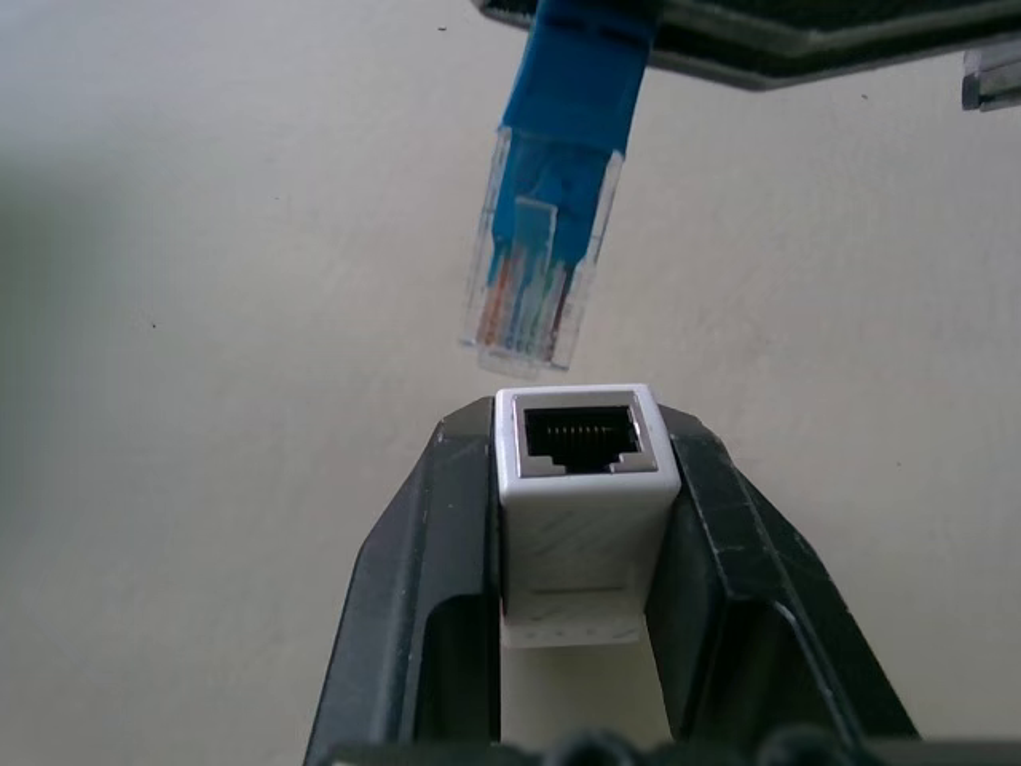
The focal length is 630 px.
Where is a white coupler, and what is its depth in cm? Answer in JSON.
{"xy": [579, 481], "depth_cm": 7.0}
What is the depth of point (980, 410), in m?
0.119
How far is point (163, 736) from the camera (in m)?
0.083
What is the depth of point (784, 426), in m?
0.115
